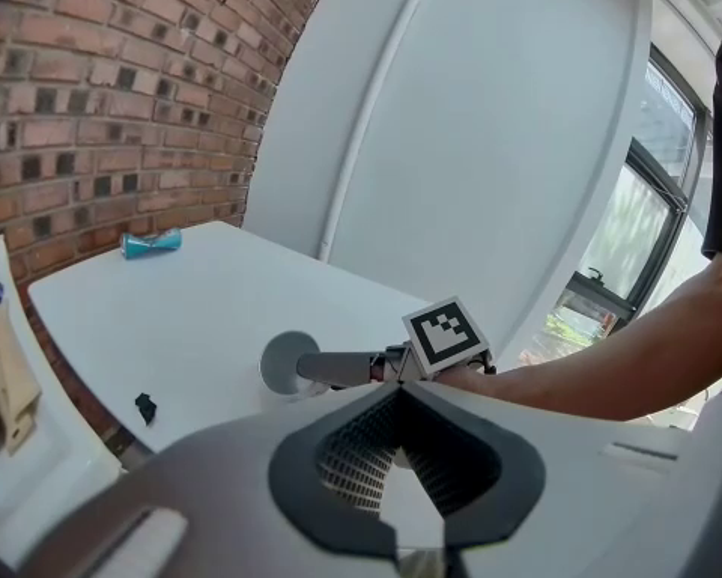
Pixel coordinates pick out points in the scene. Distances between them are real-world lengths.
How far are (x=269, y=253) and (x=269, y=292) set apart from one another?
0.661ft

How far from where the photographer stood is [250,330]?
37.4 centimetres

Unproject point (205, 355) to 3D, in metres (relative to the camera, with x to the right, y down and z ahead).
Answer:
(-0.224, 0.096, 0.299)

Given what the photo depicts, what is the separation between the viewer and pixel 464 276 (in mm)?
819

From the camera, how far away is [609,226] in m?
0.804

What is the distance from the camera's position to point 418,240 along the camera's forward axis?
811 millimetres

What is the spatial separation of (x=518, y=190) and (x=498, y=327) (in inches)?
22.48

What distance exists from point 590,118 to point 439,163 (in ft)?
2.132

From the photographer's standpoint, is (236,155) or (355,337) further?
(236,155)

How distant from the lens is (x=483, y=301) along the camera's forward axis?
0.836 meters

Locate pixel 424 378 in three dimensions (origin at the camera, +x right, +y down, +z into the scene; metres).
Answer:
(0.054, 0.080, 0.188)

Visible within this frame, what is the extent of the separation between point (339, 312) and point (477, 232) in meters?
0.589

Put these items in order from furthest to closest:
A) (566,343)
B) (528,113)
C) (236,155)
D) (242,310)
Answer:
(566,343) > (236,155) > (528,113) > (242,310)

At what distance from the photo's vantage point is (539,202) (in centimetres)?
63.7

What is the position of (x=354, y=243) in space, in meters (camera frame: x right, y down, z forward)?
(-0.029, -0.179, 0.878)

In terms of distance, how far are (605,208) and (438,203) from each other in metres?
0.677

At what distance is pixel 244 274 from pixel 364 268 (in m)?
0.492

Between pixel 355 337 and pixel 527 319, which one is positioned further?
pixel 527 319

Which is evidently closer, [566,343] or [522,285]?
[522,285]

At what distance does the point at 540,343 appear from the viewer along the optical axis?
1305 mm

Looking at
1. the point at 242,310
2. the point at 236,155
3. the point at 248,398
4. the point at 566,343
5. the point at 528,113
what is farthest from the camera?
the point at 566,343

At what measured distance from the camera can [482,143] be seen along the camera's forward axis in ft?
2.039

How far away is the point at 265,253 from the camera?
2.080ft
